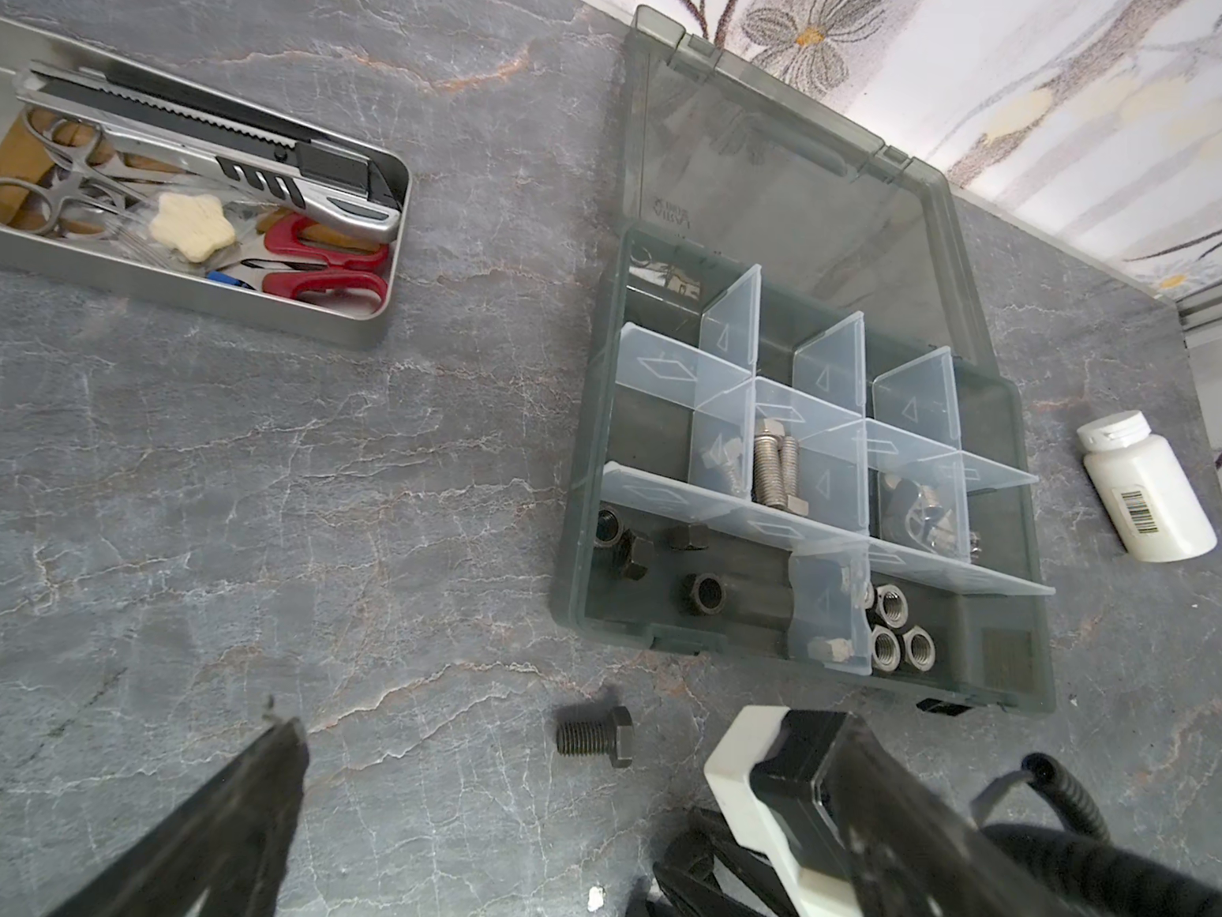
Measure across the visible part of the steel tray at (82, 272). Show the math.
Actual span ≈ 9.2 cm
Opposite edges: (69, 282), (140, 64)
Span in the image = √((140 - 69)² + (282 - 64)²) = 229 px
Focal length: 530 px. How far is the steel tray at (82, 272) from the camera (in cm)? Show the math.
Depth = focal length × actual span / span in the image = 530 × 9.2 / 229 = 21.3 cm
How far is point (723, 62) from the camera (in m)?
0.386
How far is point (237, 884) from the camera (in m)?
0.082
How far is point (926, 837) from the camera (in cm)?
6.7
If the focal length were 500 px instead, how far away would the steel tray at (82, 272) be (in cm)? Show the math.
Depth = focal length × actual span / span in the image = 500 × 9.2 / 229 = 20.1 cm
